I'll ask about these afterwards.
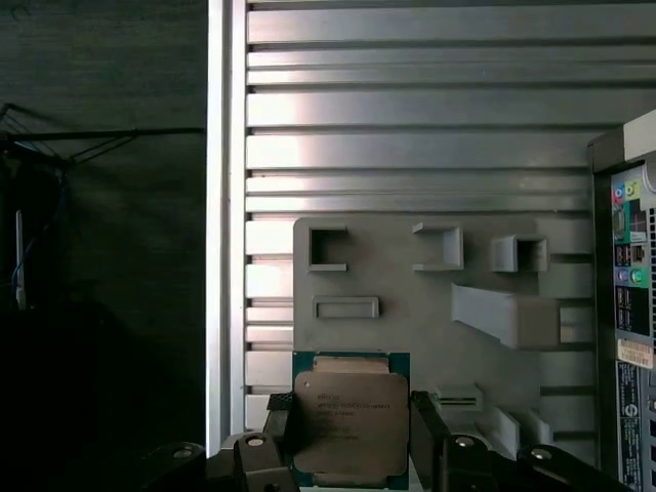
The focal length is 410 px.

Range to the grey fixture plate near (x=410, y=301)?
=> I'd say 363 mm.
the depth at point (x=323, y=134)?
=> It's 378 mm away.
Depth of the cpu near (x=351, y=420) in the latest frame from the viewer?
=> The camera is 151 mm from the cpu near (x=351, y=420) in the latest frame.
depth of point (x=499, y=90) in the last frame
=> The camera is 372 mm from point (x=499, y=90) in the last frame.
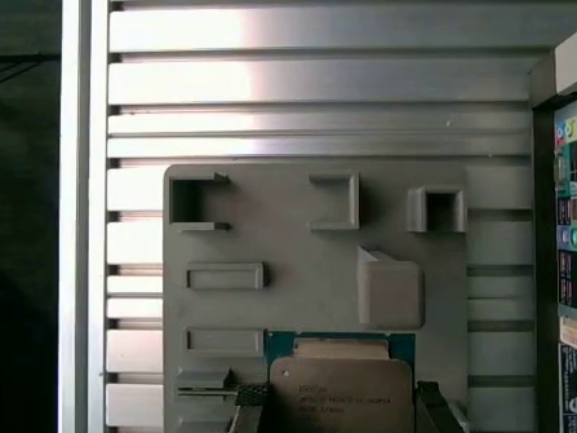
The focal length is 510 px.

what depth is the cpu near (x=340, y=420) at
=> Depth: 152 mm.
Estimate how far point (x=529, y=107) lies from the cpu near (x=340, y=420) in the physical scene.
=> 299 mm
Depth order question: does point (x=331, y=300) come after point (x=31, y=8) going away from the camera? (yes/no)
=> No
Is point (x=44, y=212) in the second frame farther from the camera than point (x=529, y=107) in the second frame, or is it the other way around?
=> It's point (x=44, y=212) in the second frame.
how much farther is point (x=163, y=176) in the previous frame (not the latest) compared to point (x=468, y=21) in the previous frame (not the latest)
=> Point (x=163, y=176) in the previous frame (not the latest) sits 878 mm further back.
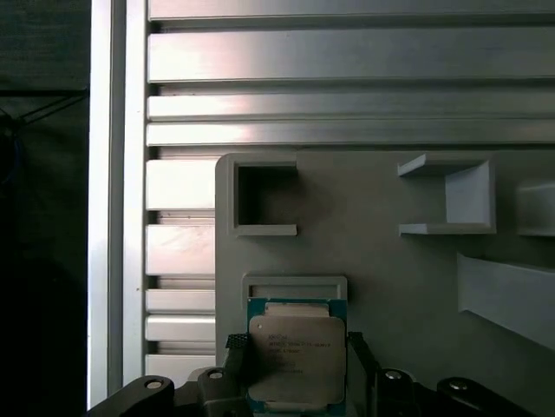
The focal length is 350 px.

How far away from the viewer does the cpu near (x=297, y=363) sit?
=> 148 mm.
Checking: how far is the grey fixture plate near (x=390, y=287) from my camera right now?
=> Around 199 mm.
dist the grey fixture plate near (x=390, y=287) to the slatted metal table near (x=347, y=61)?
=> ~139 mm
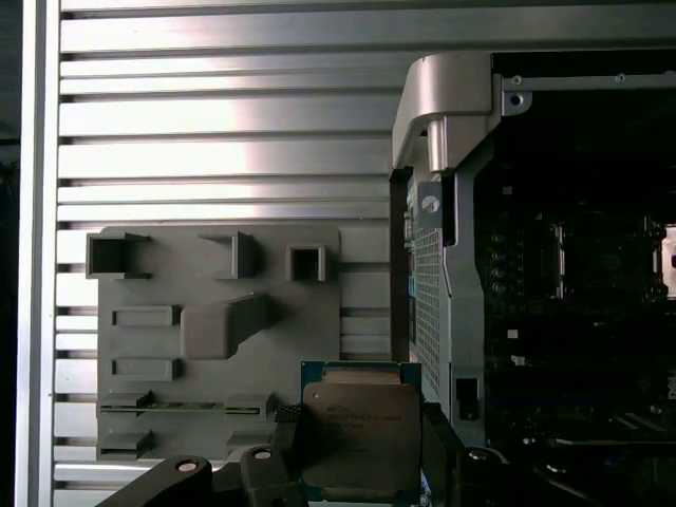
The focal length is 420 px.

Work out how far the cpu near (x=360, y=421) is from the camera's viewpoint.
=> Somewhere near 151 mm.
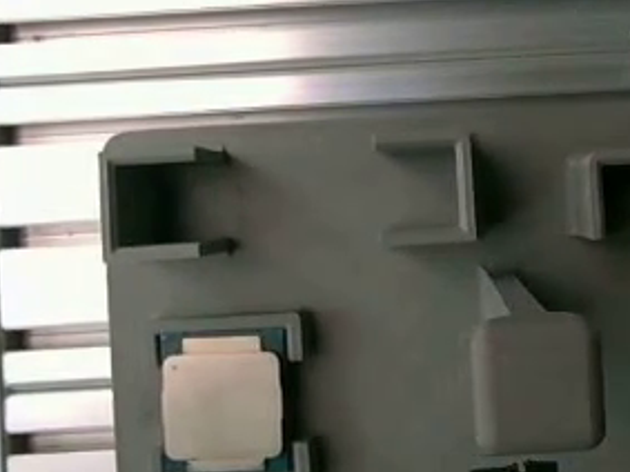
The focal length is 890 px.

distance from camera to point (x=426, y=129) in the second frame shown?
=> Looks like 369 mm.
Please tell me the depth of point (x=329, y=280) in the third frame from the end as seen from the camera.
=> It's roughly 189 mm from the lens.
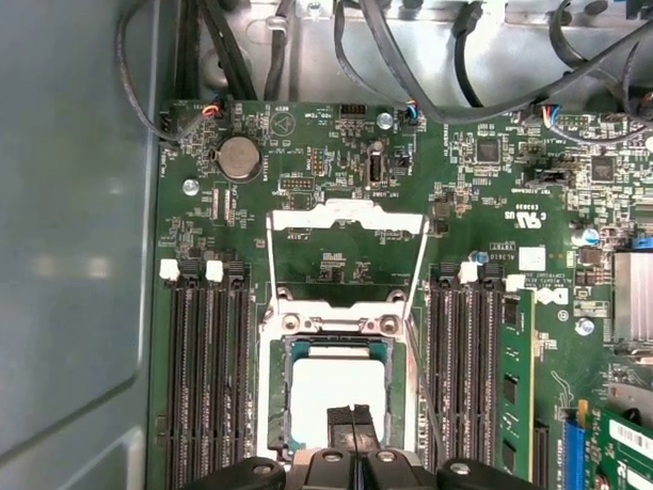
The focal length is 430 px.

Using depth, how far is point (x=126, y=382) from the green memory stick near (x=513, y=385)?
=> Straight line: 170 mm.
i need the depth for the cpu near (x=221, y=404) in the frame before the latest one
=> Maybe 336 mm.
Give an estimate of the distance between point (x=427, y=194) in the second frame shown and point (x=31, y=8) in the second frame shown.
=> About 1321 mm apart.
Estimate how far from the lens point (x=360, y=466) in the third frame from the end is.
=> The depth is 150 mm.
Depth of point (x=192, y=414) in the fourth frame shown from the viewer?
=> Roughly 370 mm from the viewpoint.
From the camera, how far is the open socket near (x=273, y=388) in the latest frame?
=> The depth is 201 mm.
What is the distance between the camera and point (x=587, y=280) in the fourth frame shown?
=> Point (x=587, y=280) in the fourth frame shown sits about 342 mm away.
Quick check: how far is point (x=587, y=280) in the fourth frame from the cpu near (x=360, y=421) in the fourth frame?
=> Estimated: 278 mm.
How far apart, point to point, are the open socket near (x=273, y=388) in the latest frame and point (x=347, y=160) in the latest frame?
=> They're about 115 mm apart.
